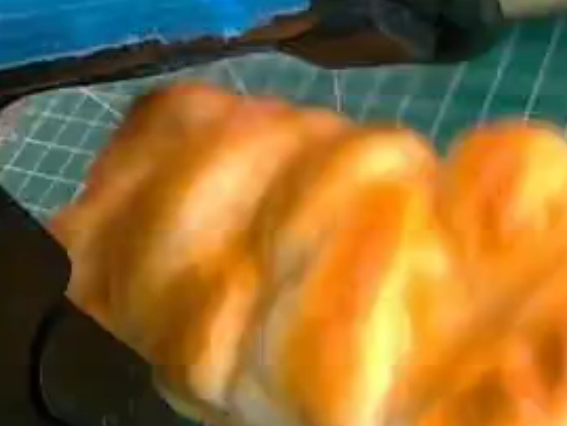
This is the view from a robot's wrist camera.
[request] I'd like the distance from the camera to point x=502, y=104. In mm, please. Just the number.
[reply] 174
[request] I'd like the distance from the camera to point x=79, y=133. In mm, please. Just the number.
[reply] 224
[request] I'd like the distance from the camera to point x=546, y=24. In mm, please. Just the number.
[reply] 182
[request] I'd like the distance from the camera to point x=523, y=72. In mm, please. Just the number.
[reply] 177
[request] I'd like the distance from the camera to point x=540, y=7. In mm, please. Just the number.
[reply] 183
